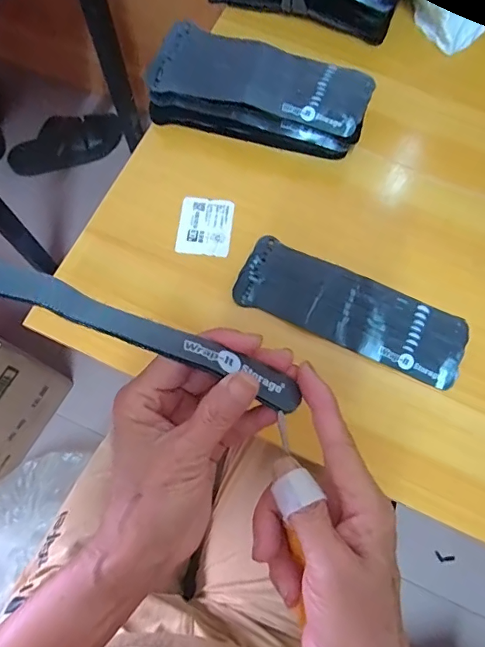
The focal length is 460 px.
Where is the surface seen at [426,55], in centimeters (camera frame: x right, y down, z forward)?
(20.3, -29.4, 51.2)

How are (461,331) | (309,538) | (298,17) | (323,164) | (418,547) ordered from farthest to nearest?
1. (418,547)
2. (298,17)
3. (323,164)
4. (461,331)
5. (309,538)

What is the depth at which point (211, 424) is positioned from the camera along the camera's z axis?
0.222 meters

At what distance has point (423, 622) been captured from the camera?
0.788 m

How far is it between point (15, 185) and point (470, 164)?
97.9cm

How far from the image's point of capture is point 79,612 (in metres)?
0.232

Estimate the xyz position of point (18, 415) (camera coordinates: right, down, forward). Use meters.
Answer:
(-0.372, 0.153, 0.773)

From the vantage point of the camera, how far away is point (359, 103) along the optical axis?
1.428 ft

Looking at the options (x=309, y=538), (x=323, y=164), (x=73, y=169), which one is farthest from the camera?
(x=73, y=169)

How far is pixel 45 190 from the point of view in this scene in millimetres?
1063

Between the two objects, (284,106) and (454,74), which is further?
(454,74)

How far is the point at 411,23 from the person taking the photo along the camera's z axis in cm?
52.6

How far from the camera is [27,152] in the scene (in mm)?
1085

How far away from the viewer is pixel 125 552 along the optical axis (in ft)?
0.722

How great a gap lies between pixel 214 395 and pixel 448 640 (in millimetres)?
830

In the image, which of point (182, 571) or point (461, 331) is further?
point (182, 571)

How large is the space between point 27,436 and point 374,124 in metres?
0.739

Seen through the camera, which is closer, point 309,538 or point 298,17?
point 309,538

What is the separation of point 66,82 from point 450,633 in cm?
136.5

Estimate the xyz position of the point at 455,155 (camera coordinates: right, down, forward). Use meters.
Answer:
(0.218, -0.172, 0.477)

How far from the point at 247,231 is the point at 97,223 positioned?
0.460 feet

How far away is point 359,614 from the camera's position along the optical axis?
0.662 feet

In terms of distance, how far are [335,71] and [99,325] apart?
0.362 metres
